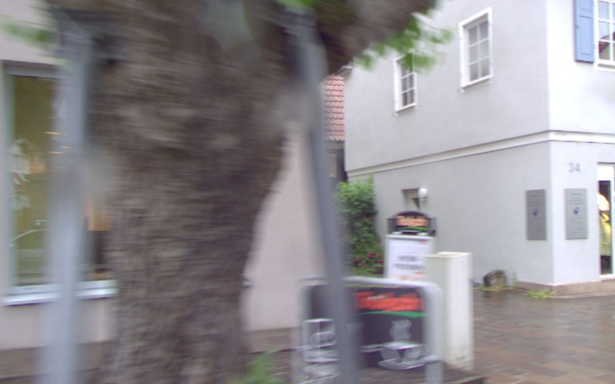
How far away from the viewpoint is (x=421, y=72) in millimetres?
3576

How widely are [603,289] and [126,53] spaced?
10524 mm

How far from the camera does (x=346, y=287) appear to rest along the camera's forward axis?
12275 mm

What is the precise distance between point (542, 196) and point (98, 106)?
9.40m

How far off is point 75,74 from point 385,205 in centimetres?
1432

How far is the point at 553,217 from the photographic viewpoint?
34.2 ft

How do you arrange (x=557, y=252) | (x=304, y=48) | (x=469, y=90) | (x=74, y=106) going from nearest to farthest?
(x=74, y=106) → (x=304, y=48) → (x=557, y=252) → (x=469, y=90)

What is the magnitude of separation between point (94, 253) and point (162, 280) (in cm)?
90

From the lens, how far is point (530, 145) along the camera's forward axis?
10.9 metres

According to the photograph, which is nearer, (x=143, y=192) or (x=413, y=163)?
(x=143, y=192)

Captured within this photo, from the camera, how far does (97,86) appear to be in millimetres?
2826

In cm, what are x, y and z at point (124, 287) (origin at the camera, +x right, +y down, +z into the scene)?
(-102, 52, 349)

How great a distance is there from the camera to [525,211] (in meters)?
11.1

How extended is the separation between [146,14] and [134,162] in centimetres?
105

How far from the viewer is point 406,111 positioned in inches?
604

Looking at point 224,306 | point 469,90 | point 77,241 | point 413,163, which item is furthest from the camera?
point 413,163

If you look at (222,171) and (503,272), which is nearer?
(222,171)

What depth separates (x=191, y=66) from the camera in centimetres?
244

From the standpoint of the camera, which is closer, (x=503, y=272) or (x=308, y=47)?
(x=308, y=47)

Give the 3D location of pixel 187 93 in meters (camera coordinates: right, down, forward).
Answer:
(-0.48, -0.38, 2.51)

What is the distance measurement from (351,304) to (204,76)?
7.49 metres

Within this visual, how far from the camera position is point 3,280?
656 centimetres

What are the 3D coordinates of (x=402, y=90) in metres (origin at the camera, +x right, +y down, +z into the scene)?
(2.55, -2.62, 15.84)
